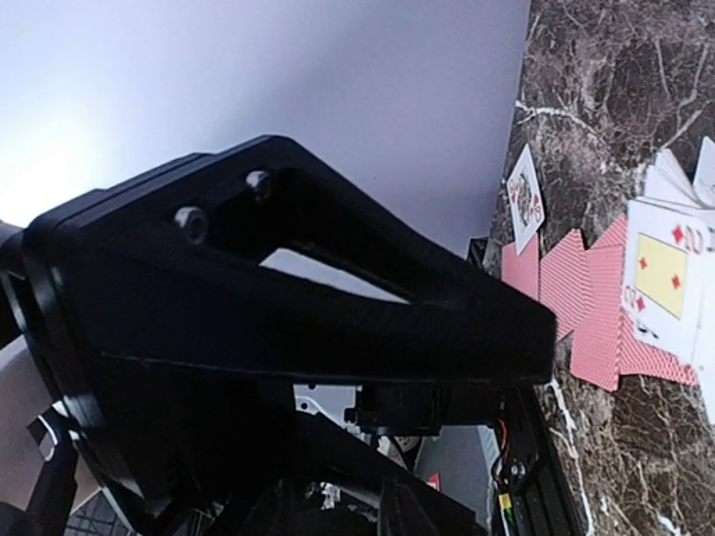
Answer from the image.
Along the direction of approach, how far does the thin red card at (565, 283) lie ahead of the tips?
Along the tool axis, the thin red card at (565, 283) sits beyond the tool tip by 22.8 centimetres.

Should the TCP slide left or right to align with the thin red card at (565, 283)?
The thin red card at (565, 283) is positioned to the gripper's right.

